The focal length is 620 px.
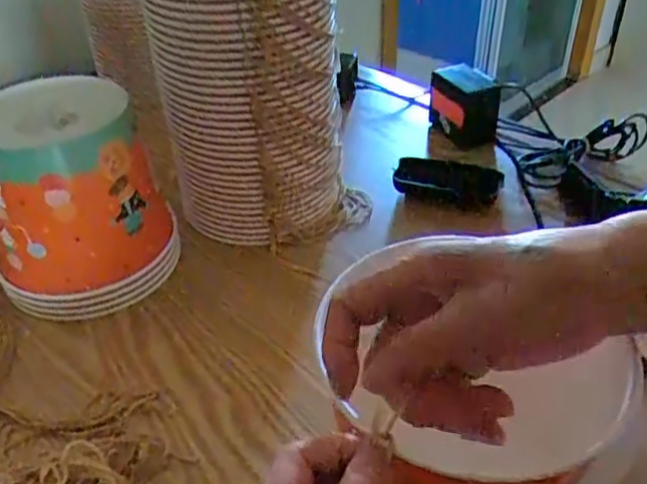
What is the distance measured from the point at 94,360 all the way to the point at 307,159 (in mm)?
249

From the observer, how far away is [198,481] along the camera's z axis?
0.42 meters

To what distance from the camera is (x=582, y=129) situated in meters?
2.46

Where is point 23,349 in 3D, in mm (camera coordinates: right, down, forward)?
(-244, 87, 503)

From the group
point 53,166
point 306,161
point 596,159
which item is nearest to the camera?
point 53,166

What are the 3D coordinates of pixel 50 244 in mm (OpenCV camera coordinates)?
(-220, 2, 497)

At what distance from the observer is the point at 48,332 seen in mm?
522

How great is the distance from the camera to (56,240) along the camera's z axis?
49.6 centimetres

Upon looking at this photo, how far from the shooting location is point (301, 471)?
0.872 feet

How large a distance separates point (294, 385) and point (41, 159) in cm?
26.6

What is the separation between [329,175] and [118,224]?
202mm

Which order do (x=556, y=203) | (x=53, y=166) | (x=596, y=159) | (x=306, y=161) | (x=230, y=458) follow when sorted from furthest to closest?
1. (x=596, y=159)
2. (x=556, y=203)
3. (x=306, y=161)
4. (x=53, y=166)
5. (x=230, y=458)

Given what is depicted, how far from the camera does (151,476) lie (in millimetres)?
419

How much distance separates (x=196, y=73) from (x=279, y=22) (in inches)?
3.46

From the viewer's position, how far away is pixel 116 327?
532 millimetres

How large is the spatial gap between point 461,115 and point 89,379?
51.2cm

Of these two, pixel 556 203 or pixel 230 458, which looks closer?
pixel 230 458

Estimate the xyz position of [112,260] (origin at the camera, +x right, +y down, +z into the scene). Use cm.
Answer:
(-17.7, 1.5, 51.9)

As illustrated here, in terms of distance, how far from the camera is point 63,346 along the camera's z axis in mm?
510

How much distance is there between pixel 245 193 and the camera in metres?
0.58

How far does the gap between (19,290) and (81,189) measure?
126 mm

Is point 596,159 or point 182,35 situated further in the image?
point 596,159

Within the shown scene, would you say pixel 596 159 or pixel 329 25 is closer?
pixel 329 25
